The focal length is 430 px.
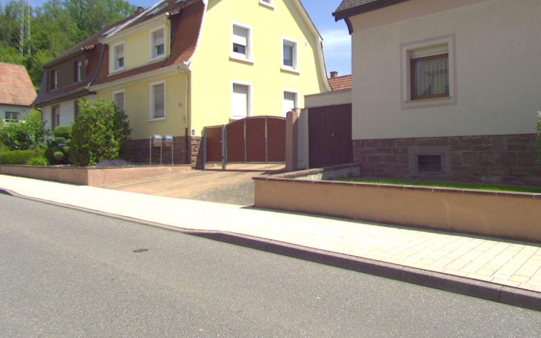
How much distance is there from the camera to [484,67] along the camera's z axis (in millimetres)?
9172

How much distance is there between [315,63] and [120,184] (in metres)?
12.7

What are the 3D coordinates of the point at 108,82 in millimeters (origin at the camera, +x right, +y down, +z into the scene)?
(-8041, -4188, 21357)

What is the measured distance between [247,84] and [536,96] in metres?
12.9

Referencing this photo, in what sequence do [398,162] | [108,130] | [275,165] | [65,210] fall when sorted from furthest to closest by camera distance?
1. [108,130]
2. [275,165]
3. [398,162]
4. [65,210]

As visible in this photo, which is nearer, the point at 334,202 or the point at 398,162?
the point at 334,202

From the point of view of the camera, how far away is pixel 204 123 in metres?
17.6

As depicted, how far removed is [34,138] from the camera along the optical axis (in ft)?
69.2

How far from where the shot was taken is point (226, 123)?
60.5 feet

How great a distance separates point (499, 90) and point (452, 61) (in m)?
1.30

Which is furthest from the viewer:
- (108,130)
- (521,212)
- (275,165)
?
(108,130)

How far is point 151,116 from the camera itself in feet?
63.3

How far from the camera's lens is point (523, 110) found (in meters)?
8.70

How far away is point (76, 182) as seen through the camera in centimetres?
1472

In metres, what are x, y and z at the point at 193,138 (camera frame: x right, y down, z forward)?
(-3.07, -1.19, 17.21)

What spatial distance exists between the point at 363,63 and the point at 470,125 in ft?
11.0

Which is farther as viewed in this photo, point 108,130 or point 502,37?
point 108,130

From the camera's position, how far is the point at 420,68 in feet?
35.3

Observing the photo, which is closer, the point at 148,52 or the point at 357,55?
the point at 357,55

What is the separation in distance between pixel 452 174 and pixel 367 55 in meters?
3.81

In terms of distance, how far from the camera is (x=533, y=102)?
8571 millimetres

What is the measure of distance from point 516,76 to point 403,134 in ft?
9.48

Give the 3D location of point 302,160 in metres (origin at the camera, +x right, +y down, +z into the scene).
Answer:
(1.04, -0.26, 13.72)
